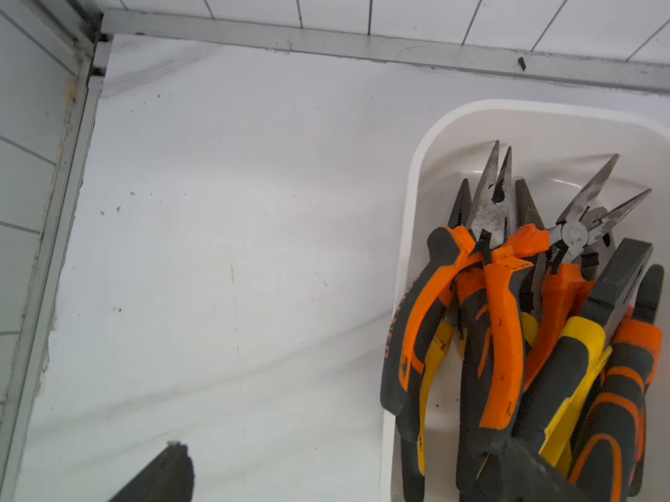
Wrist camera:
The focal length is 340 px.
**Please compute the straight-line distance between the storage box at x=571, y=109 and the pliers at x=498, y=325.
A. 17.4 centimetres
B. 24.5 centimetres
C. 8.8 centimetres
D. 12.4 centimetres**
D. 12.4 centimetres

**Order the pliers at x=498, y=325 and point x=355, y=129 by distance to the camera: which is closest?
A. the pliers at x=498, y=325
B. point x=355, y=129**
A. the pliers at x=498, y=325

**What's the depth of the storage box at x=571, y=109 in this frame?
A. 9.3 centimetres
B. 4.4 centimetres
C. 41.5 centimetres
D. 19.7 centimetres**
D. 19.7 centimetres

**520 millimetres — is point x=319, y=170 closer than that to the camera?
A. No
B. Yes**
B. Yes

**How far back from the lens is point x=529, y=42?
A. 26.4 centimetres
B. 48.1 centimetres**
A. 26.4 centimetres

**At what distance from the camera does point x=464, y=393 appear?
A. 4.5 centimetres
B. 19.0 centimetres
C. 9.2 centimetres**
B. 19.0 centimetres

